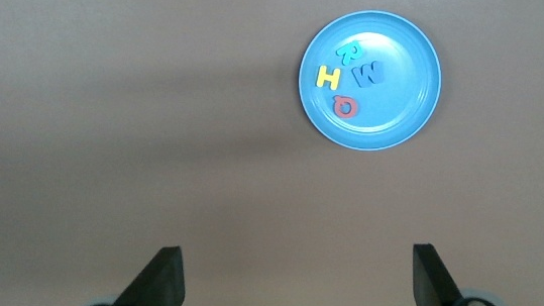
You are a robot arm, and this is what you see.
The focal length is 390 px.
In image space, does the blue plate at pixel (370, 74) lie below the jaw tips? no
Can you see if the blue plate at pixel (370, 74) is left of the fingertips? no
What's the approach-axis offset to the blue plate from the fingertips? 40.1 centimetres
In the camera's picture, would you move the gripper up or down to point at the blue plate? up
